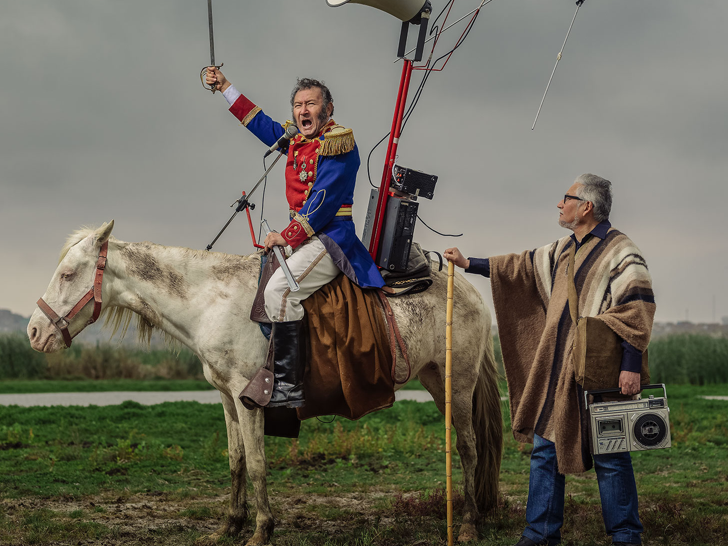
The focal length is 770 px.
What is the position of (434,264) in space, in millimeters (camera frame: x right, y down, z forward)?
(554, -65, 6125)

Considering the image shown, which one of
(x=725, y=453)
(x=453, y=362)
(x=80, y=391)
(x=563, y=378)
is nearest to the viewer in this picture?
(x=563, y=378)

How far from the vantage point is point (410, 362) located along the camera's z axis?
5.66 meters

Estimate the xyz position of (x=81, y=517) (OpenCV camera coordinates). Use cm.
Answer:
(-232, 200, 644)

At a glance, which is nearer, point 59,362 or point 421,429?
point 421,429

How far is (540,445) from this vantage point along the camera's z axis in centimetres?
522

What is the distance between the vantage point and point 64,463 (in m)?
8.92

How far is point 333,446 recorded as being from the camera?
9813 millimetres

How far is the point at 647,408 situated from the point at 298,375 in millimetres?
2246

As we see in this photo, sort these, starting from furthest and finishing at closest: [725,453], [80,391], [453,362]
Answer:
1. [80,391]
2. [725,453]
3. [453,362]

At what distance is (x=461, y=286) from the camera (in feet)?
20.3

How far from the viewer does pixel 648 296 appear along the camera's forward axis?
486 centimetres

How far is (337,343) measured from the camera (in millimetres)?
5350

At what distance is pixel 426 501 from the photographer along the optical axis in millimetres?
6647

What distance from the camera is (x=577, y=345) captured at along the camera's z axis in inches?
192

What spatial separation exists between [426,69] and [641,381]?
2.81 metres

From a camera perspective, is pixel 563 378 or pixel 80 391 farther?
pixel 80 391

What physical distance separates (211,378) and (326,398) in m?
0.85

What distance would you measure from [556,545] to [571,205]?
7.40 feet

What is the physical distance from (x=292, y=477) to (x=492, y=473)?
9.94 ft

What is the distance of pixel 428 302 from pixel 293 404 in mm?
1315

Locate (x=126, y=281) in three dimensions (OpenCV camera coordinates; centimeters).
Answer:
(-169, 6, 552)

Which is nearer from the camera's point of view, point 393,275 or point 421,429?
point 393,275
